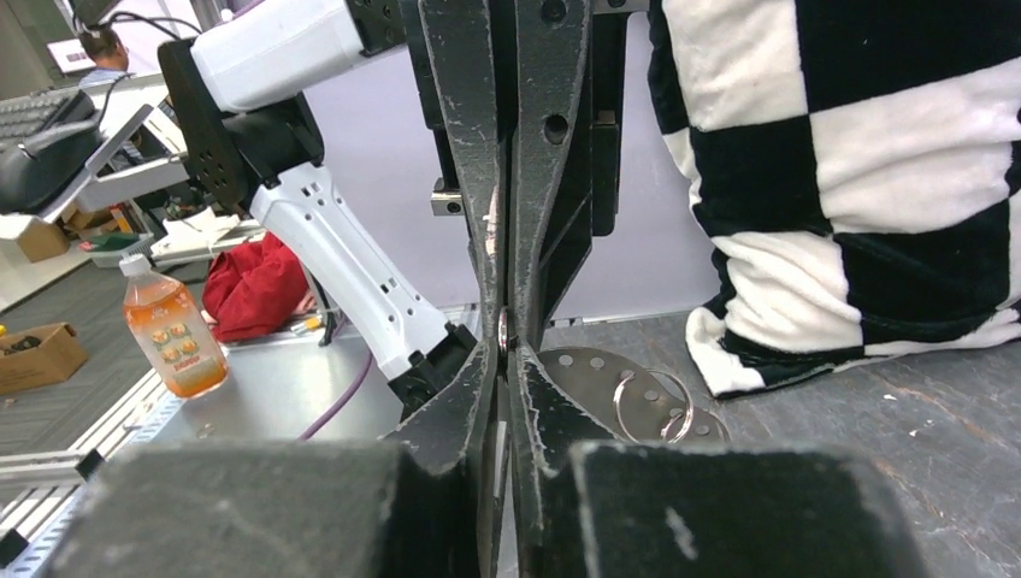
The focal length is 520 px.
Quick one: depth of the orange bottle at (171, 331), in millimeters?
about 670 mm
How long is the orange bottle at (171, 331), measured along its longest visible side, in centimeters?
about 20.4 cm
